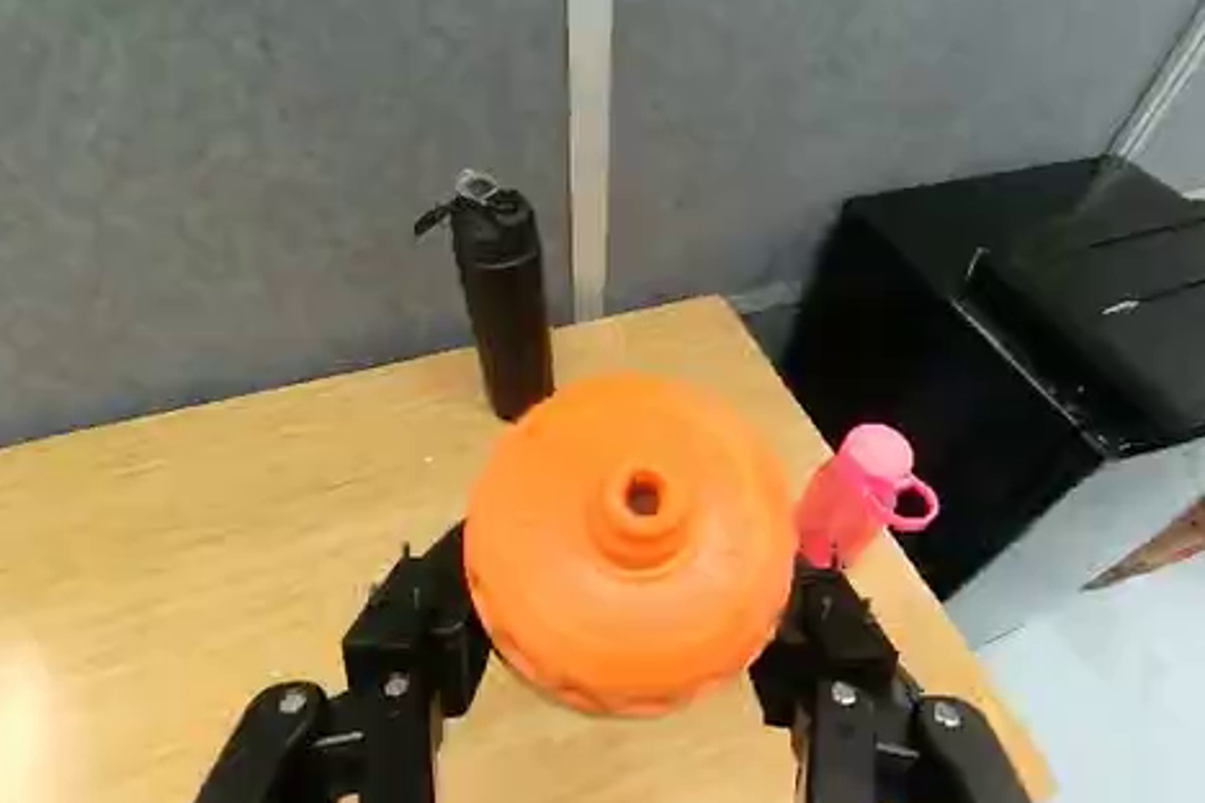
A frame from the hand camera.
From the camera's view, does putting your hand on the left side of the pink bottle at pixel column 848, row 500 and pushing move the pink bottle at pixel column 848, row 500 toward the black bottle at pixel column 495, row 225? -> no
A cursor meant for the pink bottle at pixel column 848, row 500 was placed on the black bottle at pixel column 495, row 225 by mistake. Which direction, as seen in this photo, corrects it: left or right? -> right
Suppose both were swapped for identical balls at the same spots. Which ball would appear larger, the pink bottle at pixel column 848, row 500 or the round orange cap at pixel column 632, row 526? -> the round orange cap
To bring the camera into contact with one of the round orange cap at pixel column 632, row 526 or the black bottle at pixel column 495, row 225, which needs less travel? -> the round orange cap
